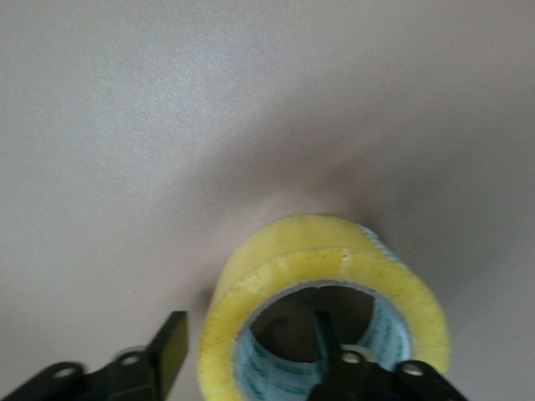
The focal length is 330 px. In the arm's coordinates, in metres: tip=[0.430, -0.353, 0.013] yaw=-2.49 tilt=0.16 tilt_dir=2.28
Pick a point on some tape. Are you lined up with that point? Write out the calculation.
Tape: at (299, 252)
Going straight down, the gripper lands at: (249, 326)
Gap right in the image ≈ 0.021 m
Gap up in the image ≈ 0.054 m
Image right, in the arm's axes = (cos(yaw), sin(yaw)) = (cos(-2.49), sin(-2.49)) = (-0.795, -0.606)
Image up, in the arm's axes = (-sin(yaw), cos(yaw)) = (0.606, -0.795)
Move = gap right * image right + gap up * image up = 0.021 * (-0.795, -0.606) + 0.054 * (0.606, -0.795) = (0.016, -0.056) m
Goal = tip + move = (0.430, -0.353) + (0.016, -0.056) = (0.446, -0.409) m
Length of the move = sqrt(0.016^2 + (-0.056)^2) = 0.058 m
Lined up (within 0.02 m)? 0.058 >= 0.02, so no
